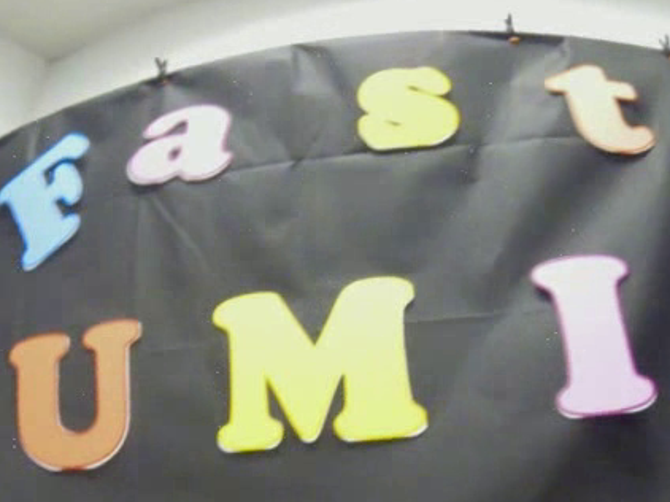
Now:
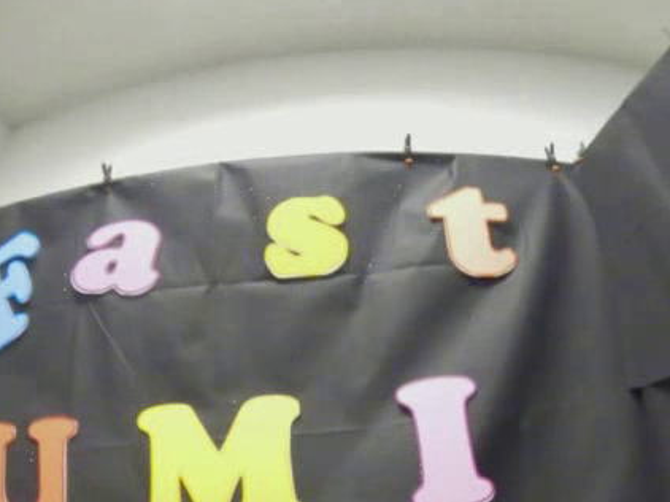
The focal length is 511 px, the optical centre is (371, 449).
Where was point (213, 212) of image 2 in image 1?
[292, 89]
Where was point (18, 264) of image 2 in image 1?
[65, 167]
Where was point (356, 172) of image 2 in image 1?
[455, 48]
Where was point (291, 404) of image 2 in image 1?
[402, 286]
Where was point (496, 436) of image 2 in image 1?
[652, 328]
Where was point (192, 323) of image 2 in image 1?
[276, 203]
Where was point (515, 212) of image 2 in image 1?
[644, 92]
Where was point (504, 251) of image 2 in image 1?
[639, 129]
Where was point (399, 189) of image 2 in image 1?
[507, 66]
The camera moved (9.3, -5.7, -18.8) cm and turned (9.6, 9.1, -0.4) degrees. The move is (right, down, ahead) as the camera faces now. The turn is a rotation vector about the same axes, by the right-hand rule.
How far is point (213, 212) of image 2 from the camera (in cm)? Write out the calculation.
Match in image 1: (292, 89)
Lens distortion: too large to triangulate
Depth ≈ 109.3 cm
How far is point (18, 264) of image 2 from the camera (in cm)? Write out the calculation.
Match in image 1: (65, 167)
Lens distortion: too large to triangulate
Depth ≈ 97.2 cm
